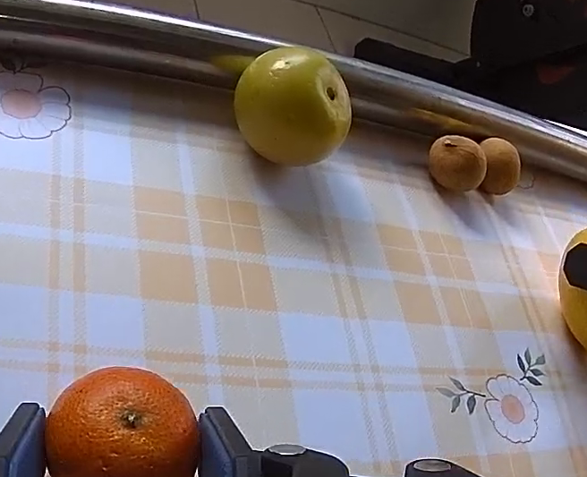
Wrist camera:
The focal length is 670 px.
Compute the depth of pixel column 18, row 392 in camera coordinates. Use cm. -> 17.1
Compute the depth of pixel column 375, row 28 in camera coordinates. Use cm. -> 149.6
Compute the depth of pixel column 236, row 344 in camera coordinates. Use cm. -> 21.5
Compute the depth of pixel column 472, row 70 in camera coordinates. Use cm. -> 134.4
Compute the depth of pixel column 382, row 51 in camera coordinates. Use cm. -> 134.9
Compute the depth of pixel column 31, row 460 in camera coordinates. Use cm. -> 11.6
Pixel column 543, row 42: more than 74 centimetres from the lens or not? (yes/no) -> Yes
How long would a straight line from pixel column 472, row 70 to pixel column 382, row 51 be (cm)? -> 19.3
